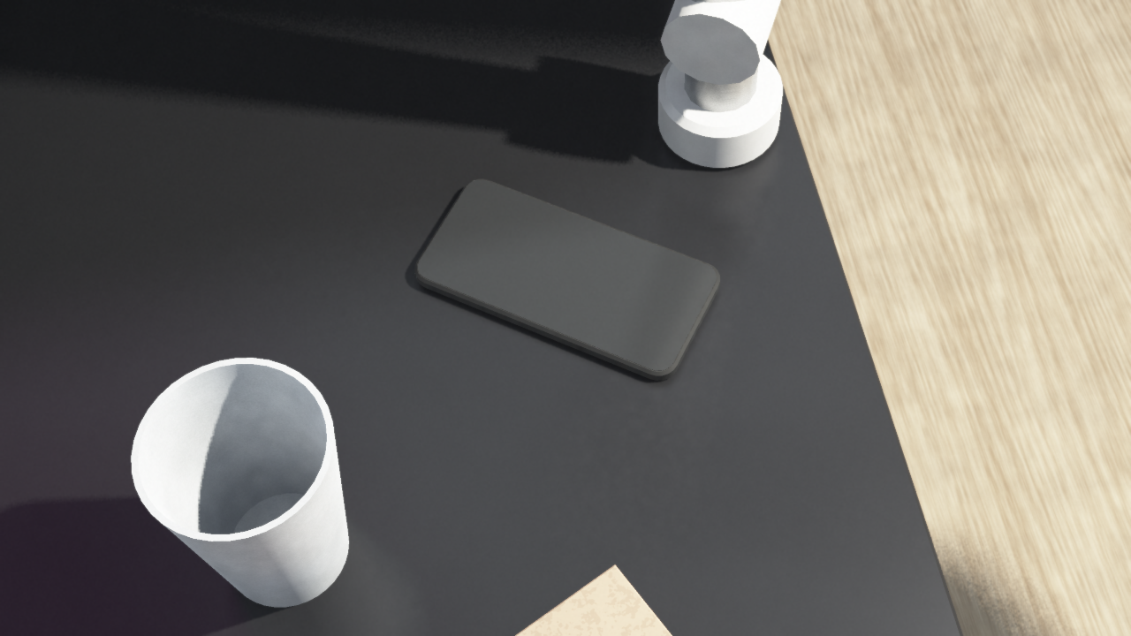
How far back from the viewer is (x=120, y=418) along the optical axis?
0.792m

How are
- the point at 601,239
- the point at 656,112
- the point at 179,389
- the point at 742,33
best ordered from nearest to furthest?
the point at 179,389, the point at 742,33, the point at 601,239, the point at 656,112

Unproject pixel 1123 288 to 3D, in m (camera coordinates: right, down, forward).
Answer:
(0.596, -0.032, 1.642)

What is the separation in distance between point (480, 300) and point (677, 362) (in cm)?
10.9

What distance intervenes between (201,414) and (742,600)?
0.871 ft

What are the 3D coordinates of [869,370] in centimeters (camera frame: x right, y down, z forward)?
(15.5, 2.7, 78.5)

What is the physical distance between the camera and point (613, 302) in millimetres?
804

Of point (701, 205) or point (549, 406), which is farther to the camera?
point (701, 205)

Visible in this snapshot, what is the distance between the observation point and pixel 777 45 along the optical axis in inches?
72.39

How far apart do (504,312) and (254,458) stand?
0.504 ft

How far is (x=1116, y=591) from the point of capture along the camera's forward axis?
1.470 m

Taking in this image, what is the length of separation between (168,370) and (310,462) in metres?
0.123

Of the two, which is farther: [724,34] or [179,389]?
[724,34]

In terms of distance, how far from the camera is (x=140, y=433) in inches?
25.98

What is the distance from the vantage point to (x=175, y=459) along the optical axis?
27.13 inches

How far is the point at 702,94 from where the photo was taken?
32.42 inches

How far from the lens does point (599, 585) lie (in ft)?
2.295
